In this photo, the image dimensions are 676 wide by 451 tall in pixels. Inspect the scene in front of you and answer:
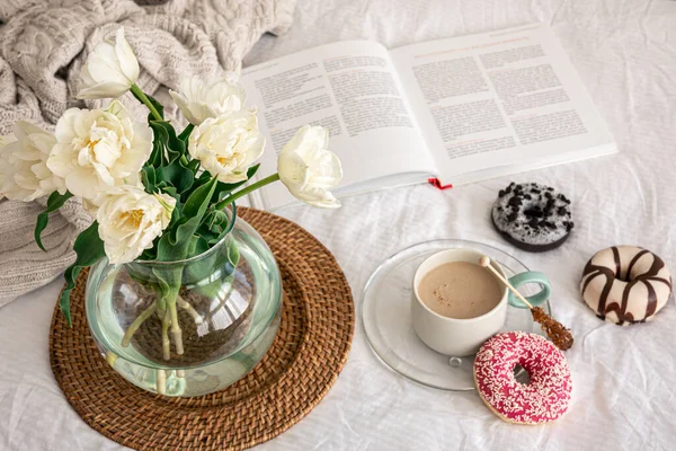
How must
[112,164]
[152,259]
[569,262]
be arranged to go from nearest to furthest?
[112,164]
[152,259]
[569,262]

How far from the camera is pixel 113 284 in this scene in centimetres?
68

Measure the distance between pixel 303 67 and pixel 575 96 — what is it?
15.8 inches

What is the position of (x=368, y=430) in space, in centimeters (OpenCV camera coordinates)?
(3, 21, 74)

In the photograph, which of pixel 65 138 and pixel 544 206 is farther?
pixel 544 206

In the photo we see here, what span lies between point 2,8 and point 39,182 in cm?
66

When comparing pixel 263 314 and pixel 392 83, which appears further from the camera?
pixel 392 83

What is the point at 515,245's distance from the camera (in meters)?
0.89

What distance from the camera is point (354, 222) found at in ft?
3.05

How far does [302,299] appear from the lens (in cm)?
84

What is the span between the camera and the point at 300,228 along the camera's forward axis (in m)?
0.92

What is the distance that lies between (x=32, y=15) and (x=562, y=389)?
0.84 m

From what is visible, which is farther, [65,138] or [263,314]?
[263,314]

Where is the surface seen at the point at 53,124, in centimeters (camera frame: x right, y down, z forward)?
(-37, -13, 95)

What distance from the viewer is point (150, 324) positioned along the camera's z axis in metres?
0.67

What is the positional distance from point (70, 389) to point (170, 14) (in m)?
0.57

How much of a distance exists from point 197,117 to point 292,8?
0.70 meters

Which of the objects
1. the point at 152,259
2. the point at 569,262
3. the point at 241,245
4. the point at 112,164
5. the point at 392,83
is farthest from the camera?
the point at 392,83

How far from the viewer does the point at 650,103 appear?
1.06 metres

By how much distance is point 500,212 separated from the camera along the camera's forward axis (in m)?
0.90

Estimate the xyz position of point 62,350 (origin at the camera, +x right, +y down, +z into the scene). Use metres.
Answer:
(-0.30, 0.14, 0.80)

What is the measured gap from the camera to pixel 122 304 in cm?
68

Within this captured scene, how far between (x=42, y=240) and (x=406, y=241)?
0.44 meters
